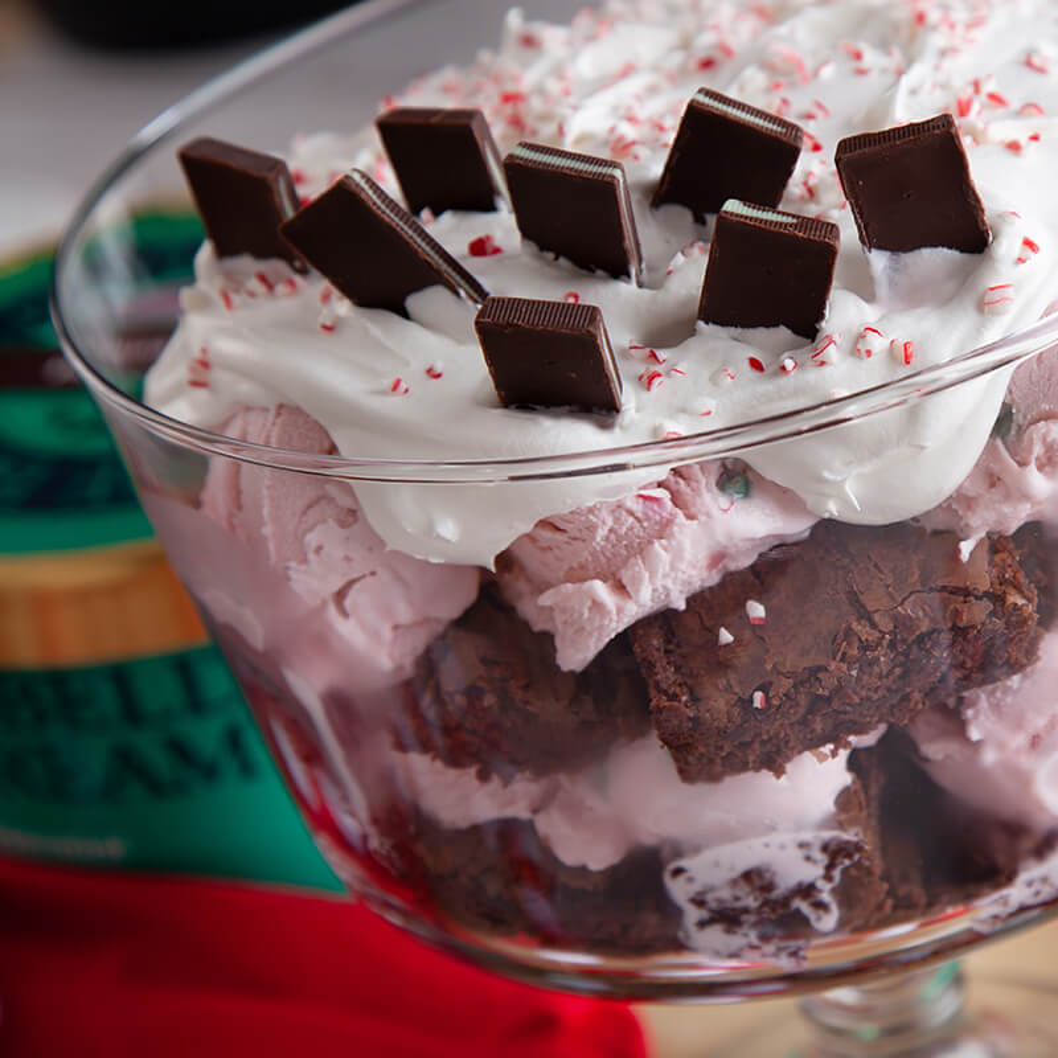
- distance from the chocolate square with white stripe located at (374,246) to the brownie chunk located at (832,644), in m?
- 0.099 meters
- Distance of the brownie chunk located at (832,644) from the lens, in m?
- 0.328 meters
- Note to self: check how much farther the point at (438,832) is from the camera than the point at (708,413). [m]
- 0.050 meters
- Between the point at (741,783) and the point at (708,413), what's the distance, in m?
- 0.061 meters
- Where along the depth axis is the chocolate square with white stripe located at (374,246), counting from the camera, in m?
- 0.354 meters
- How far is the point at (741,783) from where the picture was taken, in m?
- 0.340 meters
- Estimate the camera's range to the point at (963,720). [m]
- 0.340 meters
